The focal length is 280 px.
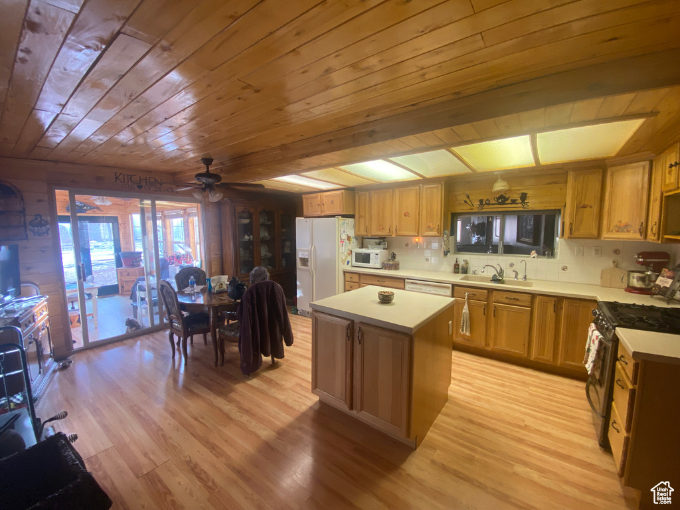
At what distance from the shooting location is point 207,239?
4.68 metres

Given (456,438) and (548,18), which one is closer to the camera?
(548,18)

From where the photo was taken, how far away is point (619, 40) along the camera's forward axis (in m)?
1.14

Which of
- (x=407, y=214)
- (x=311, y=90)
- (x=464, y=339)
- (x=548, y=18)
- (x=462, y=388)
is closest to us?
(x=548, y=18)

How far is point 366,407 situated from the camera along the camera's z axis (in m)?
2.14

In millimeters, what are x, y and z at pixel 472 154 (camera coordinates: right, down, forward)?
(1212, -920, 2541)

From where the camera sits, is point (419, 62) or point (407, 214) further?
point (407, 214)

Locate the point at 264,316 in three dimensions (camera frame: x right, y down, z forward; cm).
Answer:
(-79, 64, 292)

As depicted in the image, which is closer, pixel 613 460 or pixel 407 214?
pixel 613 460

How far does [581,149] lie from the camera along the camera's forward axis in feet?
7.86

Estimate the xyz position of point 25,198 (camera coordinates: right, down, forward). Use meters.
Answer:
(-3.51, -0.63, 3.10)

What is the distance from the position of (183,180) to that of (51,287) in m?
2.08

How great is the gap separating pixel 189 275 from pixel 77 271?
1269mm

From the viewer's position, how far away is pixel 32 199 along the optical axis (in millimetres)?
3152

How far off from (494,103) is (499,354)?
9.44 feet

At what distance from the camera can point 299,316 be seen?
5039mm

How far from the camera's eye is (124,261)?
439 centimetres

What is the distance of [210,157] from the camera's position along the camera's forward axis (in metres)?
3.09

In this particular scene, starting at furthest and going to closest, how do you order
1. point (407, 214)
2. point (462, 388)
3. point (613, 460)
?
1. point (407, 214)
2. point (462, 388)
3. point (613, 460)

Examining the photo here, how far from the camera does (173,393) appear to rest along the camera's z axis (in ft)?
8.62

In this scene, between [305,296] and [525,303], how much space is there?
3313mm

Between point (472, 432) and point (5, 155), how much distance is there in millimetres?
5254

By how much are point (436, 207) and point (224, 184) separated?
2.75 m
